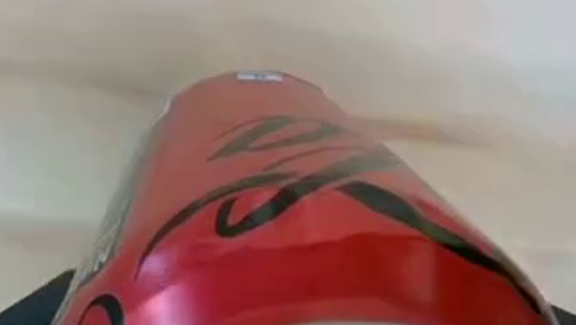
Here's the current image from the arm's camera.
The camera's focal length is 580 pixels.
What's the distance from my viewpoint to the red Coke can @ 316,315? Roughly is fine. 2 in
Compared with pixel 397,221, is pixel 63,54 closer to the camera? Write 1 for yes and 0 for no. 0
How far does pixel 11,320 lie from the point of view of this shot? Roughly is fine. 3 in
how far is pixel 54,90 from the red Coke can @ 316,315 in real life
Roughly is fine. 5 in
